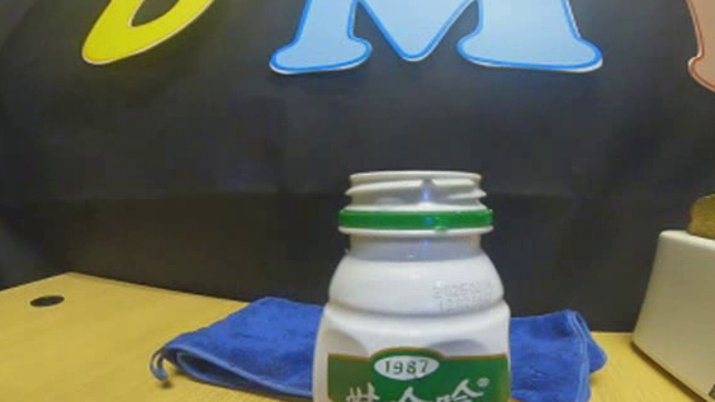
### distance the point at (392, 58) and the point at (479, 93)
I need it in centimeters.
It comes to 10.4 centimeters.

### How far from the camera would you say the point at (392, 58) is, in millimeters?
Around 447 millimeters.

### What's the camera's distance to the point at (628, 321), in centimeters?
The point at (628, 321) sits about 39.6 centimeters away.

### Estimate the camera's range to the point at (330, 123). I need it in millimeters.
Depth: 470 millimeters.

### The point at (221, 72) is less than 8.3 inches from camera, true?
No.

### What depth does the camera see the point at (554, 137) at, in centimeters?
Roughly 41.4 centimeters.

